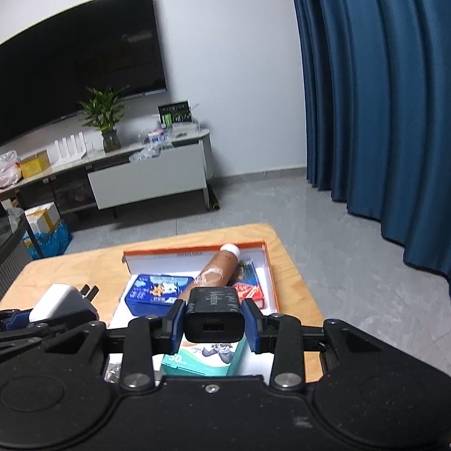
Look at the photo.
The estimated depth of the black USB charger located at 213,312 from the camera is 0.114 metres.
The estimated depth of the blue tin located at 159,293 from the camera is 0.329 metres.
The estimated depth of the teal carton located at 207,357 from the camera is 0.238 metres.
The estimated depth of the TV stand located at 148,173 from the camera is 1.249 metres.
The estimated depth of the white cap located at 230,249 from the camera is 0.363 metres.
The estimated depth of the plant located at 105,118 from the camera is 1.252 metres.
